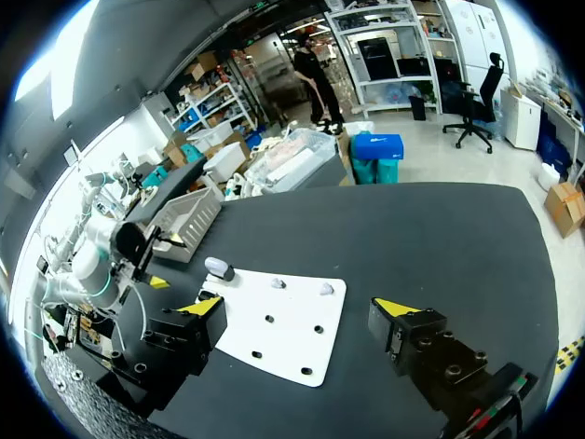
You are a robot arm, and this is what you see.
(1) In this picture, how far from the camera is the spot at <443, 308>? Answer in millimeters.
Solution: Roughly 179 millimeters.
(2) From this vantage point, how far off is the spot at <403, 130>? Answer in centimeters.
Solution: Roughly 198 centimeters.
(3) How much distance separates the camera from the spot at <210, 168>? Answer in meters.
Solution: Roughly 1.69 meters.
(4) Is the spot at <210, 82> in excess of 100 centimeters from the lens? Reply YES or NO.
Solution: YES.
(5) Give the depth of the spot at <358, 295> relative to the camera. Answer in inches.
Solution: Roughly 10 inches.
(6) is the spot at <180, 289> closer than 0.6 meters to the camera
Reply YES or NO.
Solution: YES.
